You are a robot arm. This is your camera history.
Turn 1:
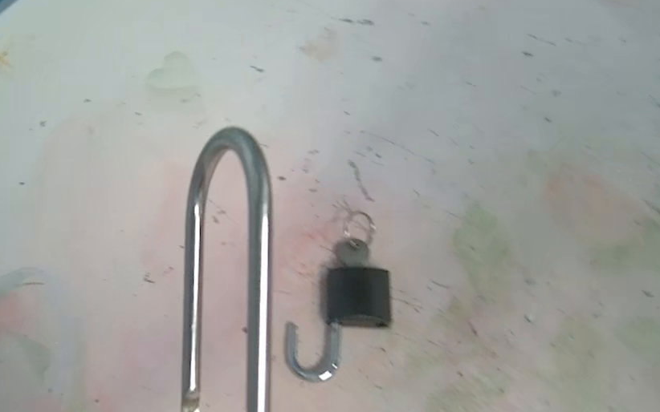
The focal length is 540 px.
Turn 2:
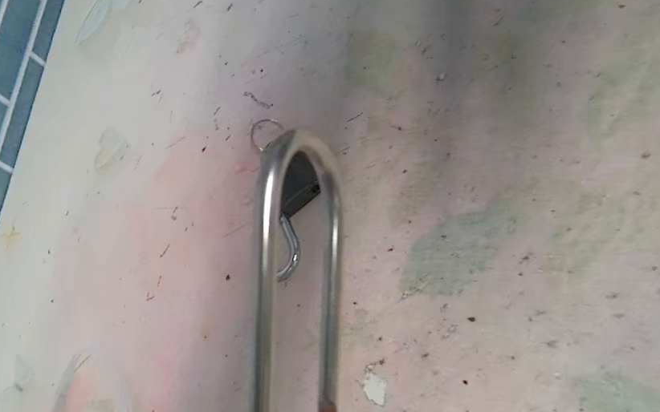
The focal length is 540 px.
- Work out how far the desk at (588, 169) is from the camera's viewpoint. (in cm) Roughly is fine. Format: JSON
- {"estimate_cm": 25}
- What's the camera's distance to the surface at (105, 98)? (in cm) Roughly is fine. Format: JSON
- {"estimate_cm": 45}
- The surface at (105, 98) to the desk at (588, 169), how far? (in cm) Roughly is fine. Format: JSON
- {"estimate_cm": 36}
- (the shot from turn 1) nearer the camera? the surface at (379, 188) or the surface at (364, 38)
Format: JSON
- {"estimate": "surface at (379, 188)"}
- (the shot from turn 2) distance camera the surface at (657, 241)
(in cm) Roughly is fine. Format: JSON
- {"estimate_cm": 23}
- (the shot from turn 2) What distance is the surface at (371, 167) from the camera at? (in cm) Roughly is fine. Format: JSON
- {"estimate_cm": 30}
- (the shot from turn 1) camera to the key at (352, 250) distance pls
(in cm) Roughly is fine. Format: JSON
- {"estimate_cm": 32}
